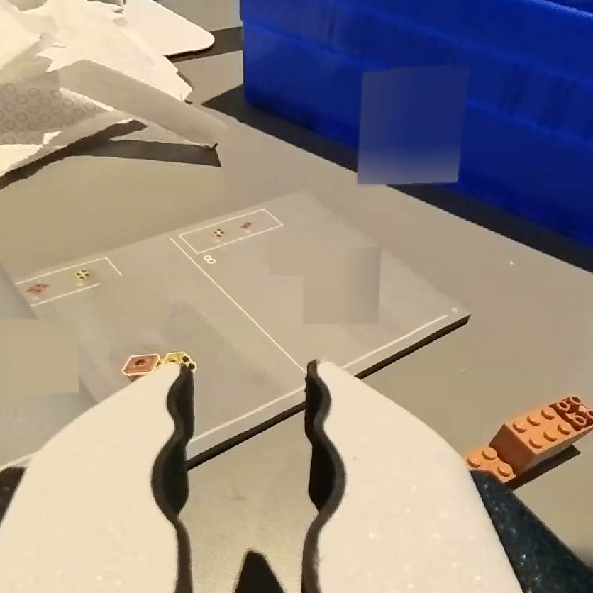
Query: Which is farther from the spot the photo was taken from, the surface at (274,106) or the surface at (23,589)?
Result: surface at (274,106)
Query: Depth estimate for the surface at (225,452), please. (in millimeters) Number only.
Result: 204
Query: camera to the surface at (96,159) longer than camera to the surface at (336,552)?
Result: Yep
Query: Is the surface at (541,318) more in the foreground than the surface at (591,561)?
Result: Nope
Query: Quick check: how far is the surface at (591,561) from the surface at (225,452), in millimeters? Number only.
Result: 134
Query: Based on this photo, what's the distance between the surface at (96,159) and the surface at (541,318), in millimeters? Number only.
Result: 265
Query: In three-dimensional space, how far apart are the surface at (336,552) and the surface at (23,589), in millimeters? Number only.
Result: 41
